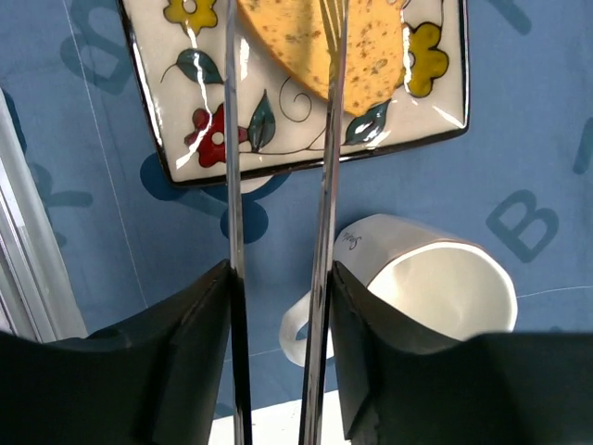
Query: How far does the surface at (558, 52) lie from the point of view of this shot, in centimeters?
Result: It's 26.2 centimeters away.
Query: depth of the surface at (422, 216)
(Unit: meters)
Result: About 0.280 meters from the camera.
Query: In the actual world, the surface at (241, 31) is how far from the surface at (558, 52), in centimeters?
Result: Around 22.8 centimeters, point to point.
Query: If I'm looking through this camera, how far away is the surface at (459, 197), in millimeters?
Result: 279 millimeters or so.
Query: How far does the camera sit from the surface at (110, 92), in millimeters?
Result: Close to 236 millimeters.
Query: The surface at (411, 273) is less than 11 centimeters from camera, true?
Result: Nope.
